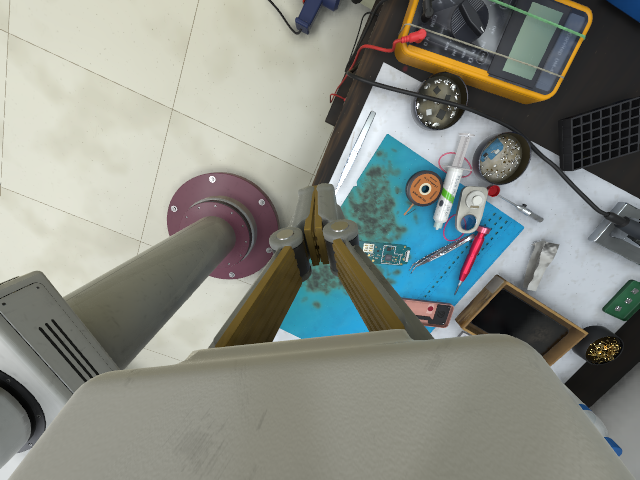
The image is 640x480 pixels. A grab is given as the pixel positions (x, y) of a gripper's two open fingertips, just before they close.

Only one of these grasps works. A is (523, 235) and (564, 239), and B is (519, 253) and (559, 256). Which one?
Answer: B

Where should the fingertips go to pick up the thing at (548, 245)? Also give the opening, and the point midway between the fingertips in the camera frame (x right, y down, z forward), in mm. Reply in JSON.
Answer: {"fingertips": [[516, 264], [558, 263]], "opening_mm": 62, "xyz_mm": [319, 36, 382]}

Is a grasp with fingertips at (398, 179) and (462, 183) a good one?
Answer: Yes

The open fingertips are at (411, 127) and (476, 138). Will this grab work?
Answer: No

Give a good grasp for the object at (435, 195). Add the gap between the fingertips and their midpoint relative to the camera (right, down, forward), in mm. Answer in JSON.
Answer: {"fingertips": [[399, 175], [461, 186]], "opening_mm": 85, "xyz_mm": [146, -78, 343]}

